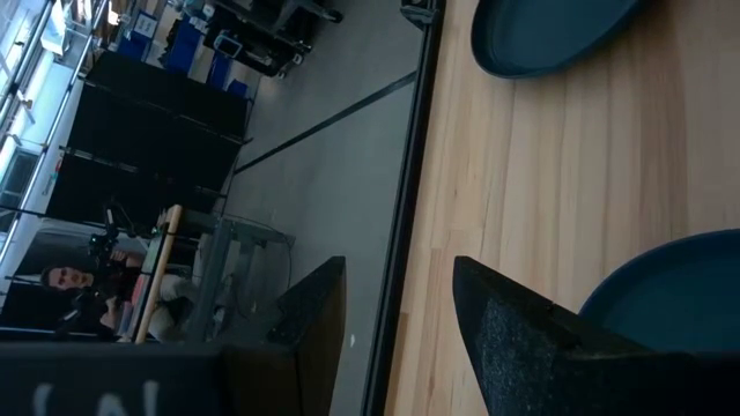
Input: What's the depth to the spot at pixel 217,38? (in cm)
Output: 383.0 cm
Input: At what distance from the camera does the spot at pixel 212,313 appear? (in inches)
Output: 105.5 in
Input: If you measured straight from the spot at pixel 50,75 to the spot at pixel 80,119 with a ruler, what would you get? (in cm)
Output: 67.8 cm
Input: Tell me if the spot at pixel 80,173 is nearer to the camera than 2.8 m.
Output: no
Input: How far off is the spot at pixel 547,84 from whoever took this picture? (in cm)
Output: 37.0 cm
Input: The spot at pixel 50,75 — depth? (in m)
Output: 4.139 m
